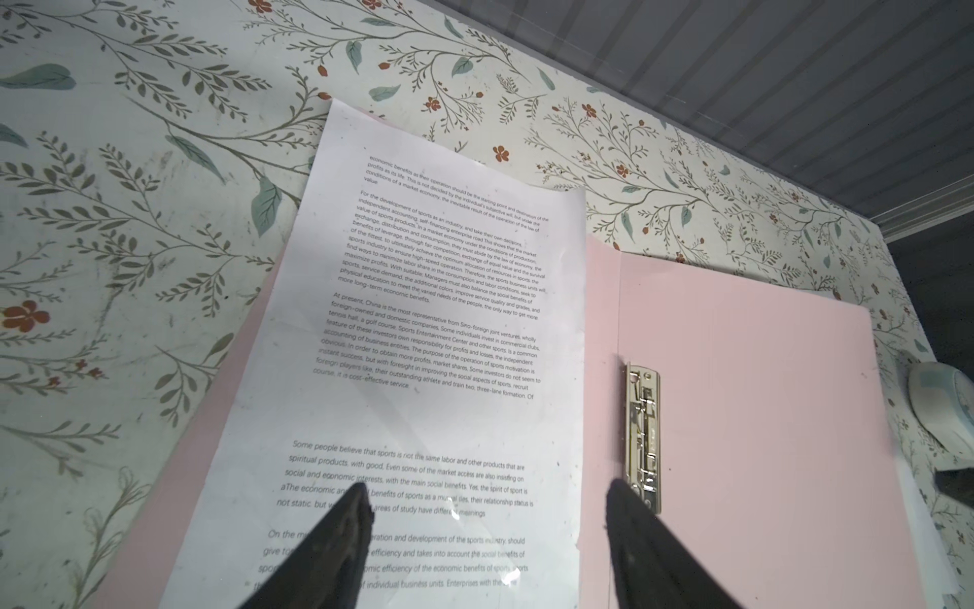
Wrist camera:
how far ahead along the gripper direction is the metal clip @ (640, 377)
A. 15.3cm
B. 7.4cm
A
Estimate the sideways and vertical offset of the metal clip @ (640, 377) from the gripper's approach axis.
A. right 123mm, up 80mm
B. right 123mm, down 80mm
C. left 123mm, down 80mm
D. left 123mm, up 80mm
B
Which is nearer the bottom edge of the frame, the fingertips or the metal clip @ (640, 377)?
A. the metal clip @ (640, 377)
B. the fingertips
B
